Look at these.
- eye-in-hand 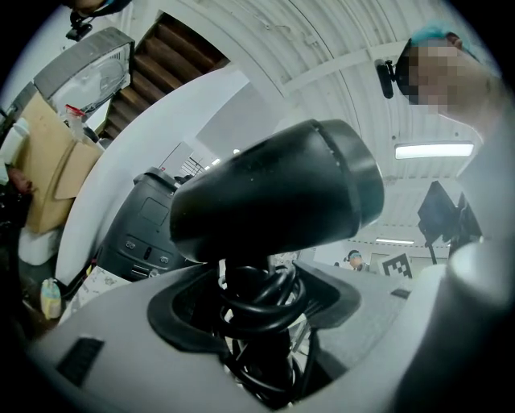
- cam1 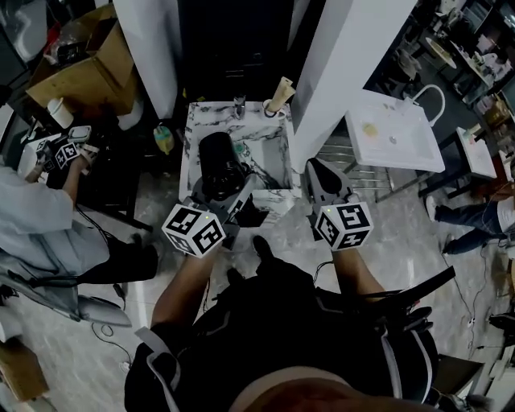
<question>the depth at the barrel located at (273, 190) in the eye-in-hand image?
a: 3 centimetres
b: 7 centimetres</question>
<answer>b</answer>
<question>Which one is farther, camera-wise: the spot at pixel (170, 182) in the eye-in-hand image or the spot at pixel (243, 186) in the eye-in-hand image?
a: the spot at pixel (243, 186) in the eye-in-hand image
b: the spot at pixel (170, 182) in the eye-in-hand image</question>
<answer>b</answer>
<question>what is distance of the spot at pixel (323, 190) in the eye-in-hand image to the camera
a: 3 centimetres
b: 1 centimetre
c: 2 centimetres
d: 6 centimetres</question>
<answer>d</answer>
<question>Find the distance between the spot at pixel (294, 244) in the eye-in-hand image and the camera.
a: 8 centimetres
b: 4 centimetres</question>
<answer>a</answer>
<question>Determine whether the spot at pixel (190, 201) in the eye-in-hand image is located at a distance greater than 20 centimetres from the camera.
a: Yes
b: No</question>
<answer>b</answer>
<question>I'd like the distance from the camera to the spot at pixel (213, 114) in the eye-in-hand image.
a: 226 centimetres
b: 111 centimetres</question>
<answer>a</answer>
